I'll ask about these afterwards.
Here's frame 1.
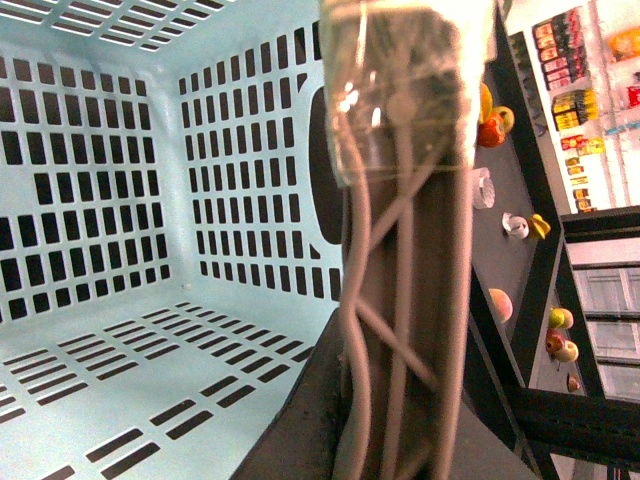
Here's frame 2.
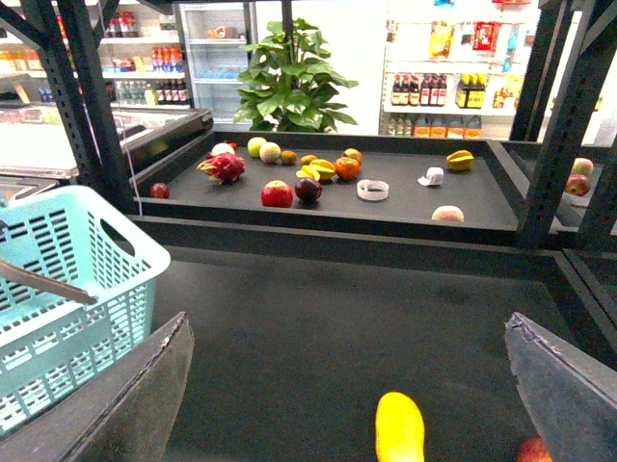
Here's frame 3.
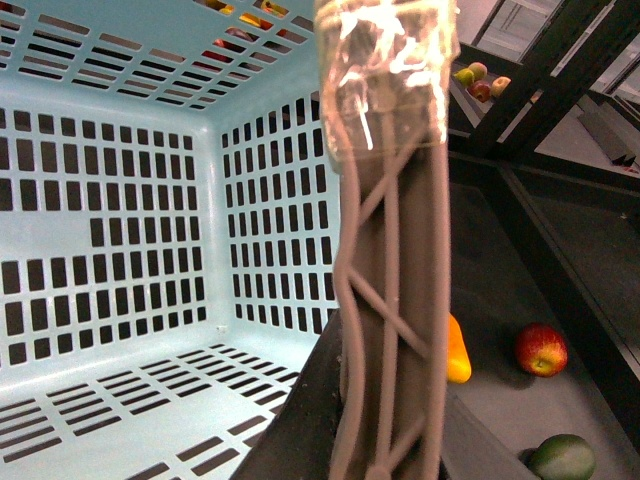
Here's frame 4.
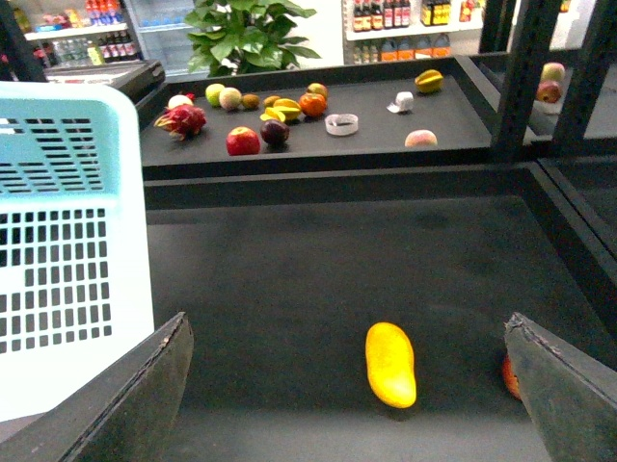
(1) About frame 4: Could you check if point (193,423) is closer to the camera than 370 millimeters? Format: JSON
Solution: {"value": false}
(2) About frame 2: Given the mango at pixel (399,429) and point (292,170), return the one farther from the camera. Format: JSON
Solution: {"value": "point (292,170)"}
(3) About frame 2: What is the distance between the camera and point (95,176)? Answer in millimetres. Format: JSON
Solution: {"value_mm": 964}
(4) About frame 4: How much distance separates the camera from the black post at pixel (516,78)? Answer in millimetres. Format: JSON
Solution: {"value_mm": 707}
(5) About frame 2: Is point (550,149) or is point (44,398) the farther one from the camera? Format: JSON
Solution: {"value": "point (550,149)"}
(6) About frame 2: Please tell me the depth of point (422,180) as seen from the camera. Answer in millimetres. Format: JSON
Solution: {"value_mm": 1243}
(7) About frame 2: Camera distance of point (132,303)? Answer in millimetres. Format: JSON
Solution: {"value_mm": 489}
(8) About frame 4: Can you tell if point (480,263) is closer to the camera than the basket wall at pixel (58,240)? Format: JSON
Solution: {"value": false}
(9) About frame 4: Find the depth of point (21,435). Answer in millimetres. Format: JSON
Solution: {"value_mm": 63}
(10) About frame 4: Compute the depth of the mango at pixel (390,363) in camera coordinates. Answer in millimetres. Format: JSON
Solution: {"value_mm": 495}
